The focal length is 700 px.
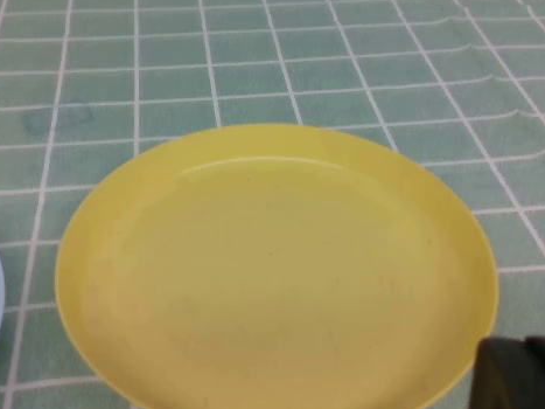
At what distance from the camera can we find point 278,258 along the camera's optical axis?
1.085 ft

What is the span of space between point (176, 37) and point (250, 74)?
0.063 metres

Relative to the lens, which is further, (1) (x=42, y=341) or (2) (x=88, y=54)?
(2) (x=88, y=54)

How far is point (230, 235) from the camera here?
34.0 cm

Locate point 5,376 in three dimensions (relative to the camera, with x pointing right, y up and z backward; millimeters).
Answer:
(-106, -69, -279)

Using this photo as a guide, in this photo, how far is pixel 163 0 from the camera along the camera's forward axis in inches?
19.69

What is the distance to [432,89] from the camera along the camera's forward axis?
438 millimetres

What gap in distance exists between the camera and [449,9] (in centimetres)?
50.9

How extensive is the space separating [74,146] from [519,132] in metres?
0.252

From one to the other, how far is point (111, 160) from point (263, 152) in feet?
0.268

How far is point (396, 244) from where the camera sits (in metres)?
0.341

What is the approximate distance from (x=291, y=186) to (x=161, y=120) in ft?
0.295

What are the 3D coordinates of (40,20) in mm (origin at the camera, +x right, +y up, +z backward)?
(-157, 125, -472)

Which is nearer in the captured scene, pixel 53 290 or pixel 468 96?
pixel 53 290

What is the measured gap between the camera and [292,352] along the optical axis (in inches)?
11.57

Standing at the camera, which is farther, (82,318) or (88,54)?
(88,54)

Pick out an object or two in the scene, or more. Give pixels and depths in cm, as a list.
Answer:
- yellow plate (277, 283): 31.9 cm

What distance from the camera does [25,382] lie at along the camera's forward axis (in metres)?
0.278
